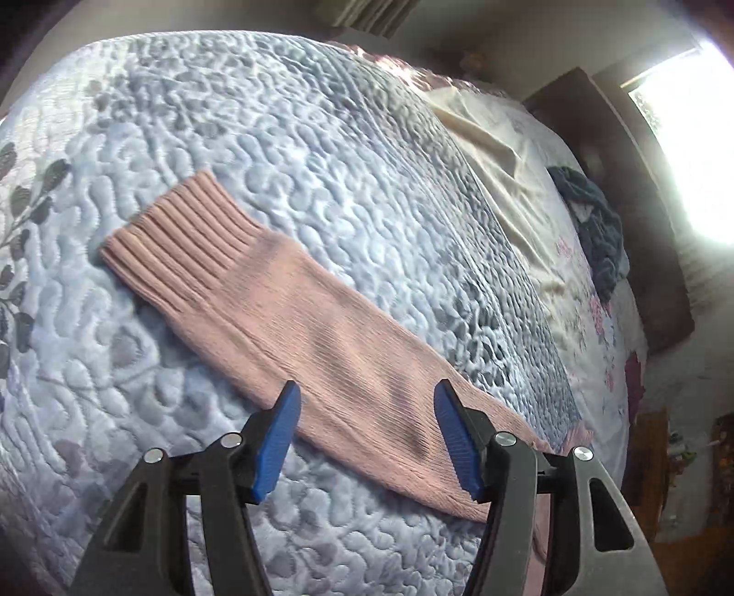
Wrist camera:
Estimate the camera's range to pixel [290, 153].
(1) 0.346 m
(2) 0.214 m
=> 2
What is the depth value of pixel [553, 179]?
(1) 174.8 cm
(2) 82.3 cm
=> 2
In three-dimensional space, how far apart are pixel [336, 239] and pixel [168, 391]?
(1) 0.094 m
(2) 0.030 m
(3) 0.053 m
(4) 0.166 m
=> 4
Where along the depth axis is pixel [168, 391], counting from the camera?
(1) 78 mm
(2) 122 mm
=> 2
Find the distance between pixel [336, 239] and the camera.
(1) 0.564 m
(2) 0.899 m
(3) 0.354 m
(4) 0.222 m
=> 4
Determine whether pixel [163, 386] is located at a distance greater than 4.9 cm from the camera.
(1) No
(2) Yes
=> 2
